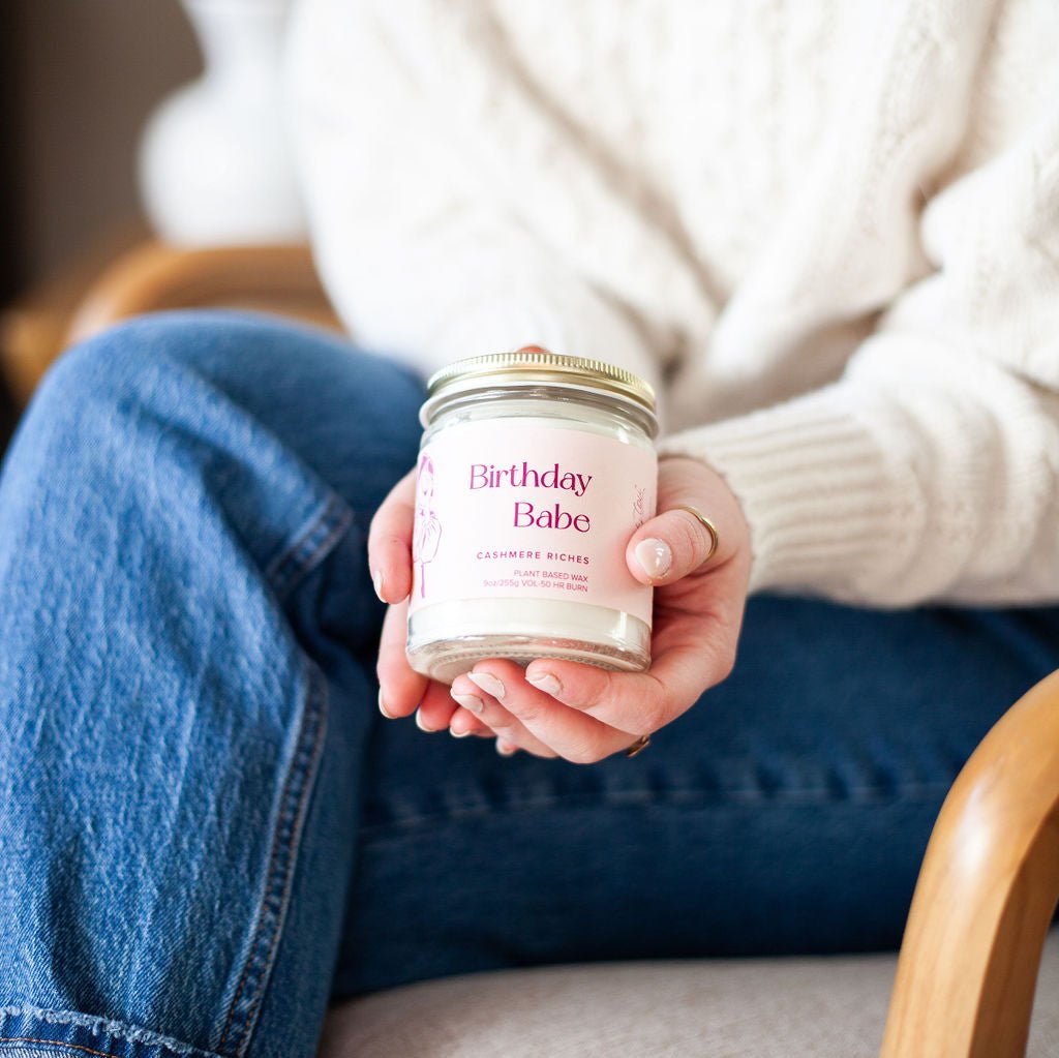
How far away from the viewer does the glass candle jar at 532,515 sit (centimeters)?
48.1
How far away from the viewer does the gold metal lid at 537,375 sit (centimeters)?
49.4
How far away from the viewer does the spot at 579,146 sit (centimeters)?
71.6
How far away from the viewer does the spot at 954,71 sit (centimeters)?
60.0
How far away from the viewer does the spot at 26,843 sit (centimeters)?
50.0
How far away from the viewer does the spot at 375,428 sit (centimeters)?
64.3
